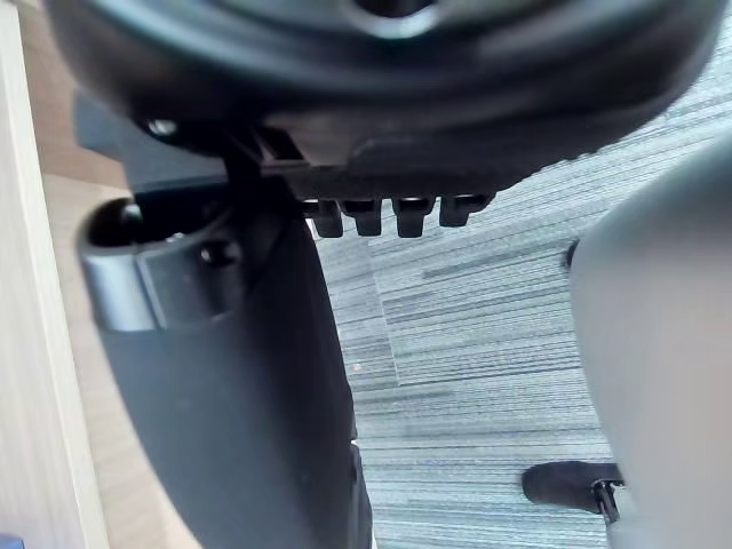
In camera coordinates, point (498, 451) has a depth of 23.2 in.
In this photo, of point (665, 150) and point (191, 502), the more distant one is point (665, 150).
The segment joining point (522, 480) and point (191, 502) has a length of 25.7 in.
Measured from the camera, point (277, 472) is 2.5 in away.
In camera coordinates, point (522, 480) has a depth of 22.7 in.
